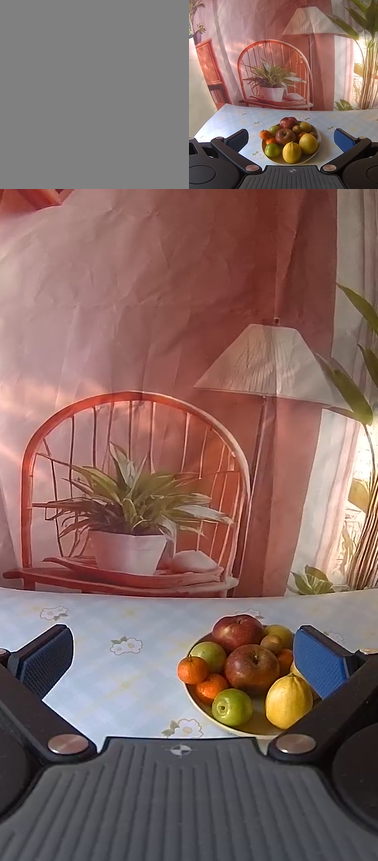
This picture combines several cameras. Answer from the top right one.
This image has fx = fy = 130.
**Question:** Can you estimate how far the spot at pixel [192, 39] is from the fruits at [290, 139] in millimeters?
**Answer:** 1060 millimetres

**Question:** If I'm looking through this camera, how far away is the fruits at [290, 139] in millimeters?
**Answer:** 383 millimetres

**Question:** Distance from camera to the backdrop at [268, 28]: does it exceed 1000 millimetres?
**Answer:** no

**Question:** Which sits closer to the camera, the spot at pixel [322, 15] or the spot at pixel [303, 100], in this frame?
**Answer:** the spot at pixel [322, 15]

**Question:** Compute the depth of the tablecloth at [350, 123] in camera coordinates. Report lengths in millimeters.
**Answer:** 459 millimetres

